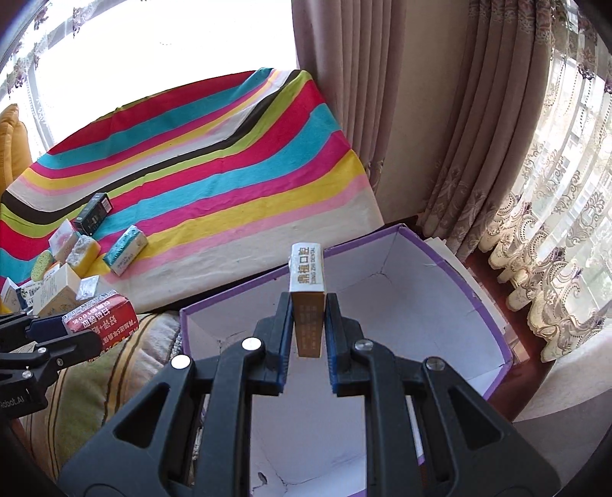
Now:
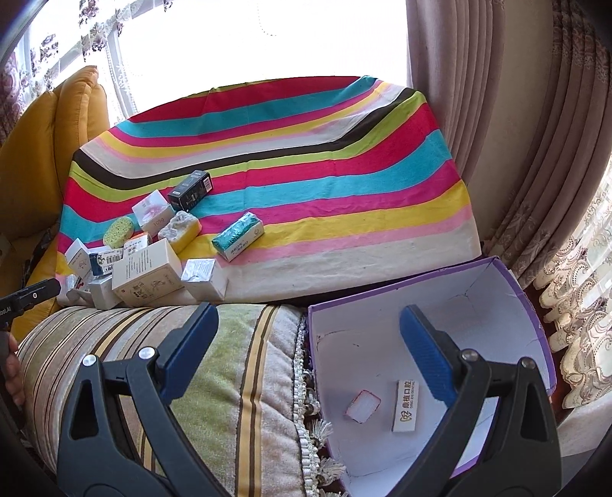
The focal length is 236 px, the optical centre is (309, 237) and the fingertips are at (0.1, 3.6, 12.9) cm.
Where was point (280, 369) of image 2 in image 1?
[147, 374]
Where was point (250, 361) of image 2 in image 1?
[117, 369]
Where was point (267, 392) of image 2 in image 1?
[129, 397]
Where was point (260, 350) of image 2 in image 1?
[129, 357]
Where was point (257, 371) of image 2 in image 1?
[123, 377]
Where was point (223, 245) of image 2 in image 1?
[110, 261]
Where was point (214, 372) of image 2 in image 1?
[87, 379]
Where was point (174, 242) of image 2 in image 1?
[76, 266]
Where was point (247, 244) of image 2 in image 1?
[132, 257]
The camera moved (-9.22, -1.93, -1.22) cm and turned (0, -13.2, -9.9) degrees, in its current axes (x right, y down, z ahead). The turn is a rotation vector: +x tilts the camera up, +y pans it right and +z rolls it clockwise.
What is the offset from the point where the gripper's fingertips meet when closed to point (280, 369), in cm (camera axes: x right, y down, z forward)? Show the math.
In image 1: (147, 374)
Lens distortion: too large to triangulate
Depth ≈ 17.6 cm
Right of the camera ≈ -2.5 cm
Down from the camera ≈ 11.1 cm
Offset = (right, down, depth) - fingertips = (-2.5, 11.1, 17.6) - (0.1, 3.6, 12.9) = (-2.6, 7.5, 4.7) cm
Would the fingertips close on that exact spot? no
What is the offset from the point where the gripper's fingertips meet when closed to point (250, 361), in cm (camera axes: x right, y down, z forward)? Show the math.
In image 1: (117, 369)
Lens distortion: too large to triangulate
Depth ≈ 16.6 cm
Right of the camera ≈ -4.8 cm
Down from the camera ≈ 10.0 cm
Offset = (right, down, depth) - fingertips = (-4.8, 10.0, 16.6) - (0.1, 3.6, 12.9) = (-4.9, 6.4, 3.7) cm
Would the fingertips close on that exact spot? no
